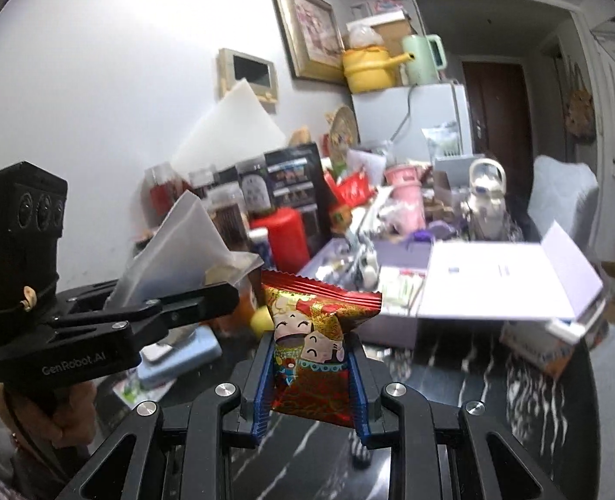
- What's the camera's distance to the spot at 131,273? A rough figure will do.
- 12 centimetres
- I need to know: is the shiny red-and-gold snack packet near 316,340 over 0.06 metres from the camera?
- yes
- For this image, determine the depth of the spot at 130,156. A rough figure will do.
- 43 centimetres
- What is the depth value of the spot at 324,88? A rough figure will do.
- 102 centimetres
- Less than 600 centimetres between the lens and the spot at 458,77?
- yes
